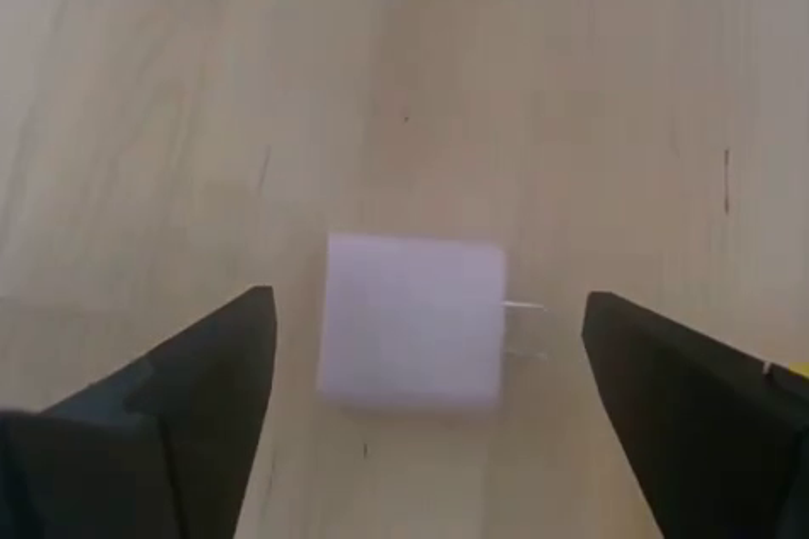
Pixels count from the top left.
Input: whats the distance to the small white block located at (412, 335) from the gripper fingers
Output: 0.9 in
